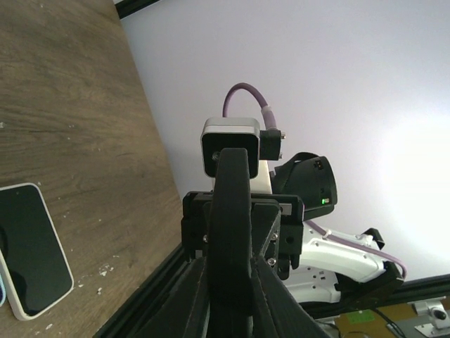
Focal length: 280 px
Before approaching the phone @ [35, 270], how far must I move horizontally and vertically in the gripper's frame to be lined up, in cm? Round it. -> left 23cm, down 17cm
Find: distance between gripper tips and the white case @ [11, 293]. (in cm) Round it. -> ~32cm
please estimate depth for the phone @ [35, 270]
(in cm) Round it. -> ~32cm
